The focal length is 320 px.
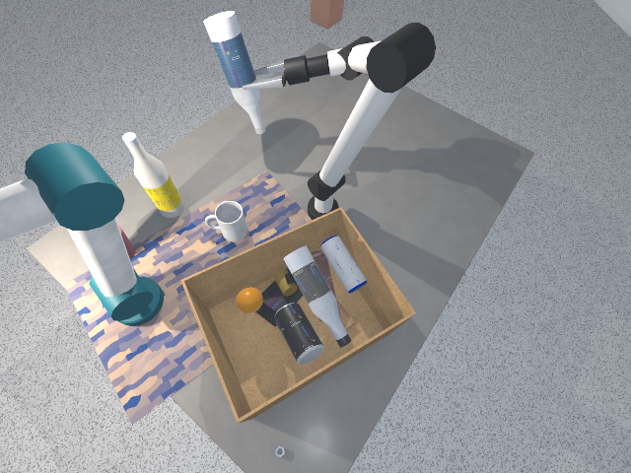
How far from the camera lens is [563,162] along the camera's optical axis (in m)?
2.054

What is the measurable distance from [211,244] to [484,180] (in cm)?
96.3

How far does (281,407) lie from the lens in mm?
760

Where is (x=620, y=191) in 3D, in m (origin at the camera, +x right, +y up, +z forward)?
(1.891, 0.278, 1.962)

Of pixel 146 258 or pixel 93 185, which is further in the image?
pixel 146 258

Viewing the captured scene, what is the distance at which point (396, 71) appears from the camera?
476mm

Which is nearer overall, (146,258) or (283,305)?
(283,305)

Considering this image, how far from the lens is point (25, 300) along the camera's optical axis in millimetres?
1446

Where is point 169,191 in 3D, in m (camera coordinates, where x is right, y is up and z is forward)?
(-0.416, 0.127, 0.899)

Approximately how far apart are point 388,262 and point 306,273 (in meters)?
0.365

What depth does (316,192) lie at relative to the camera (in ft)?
2.919

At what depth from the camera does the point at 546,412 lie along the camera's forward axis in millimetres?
1348

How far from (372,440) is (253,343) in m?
0.796

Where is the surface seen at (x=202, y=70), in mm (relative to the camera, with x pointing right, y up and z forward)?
(-814, 1198, 2282)

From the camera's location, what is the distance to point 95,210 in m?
0.503

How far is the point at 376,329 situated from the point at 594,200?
75.29 inches

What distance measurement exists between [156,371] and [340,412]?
0.463m

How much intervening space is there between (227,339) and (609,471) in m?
1.612

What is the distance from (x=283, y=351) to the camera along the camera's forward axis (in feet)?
2.680

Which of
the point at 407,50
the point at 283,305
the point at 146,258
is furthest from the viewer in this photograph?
the point at 146,258

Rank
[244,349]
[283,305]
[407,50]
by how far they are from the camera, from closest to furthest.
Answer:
1. [407,50]
2. [283,305]
3. [244,349]

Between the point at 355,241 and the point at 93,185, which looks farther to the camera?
the point at 355,241

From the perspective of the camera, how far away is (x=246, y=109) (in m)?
0.890
